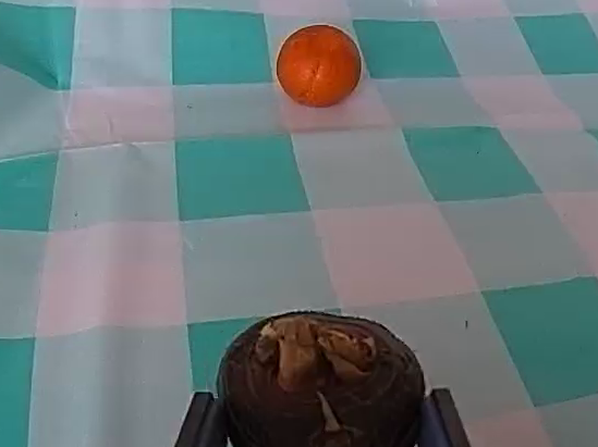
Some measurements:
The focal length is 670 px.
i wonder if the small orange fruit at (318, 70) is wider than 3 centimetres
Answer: yep
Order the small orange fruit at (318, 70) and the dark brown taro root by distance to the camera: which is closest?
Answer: the dark brown taro root
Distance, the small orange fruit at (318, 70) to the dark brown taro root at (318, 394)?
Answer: ~24.5 centimetres
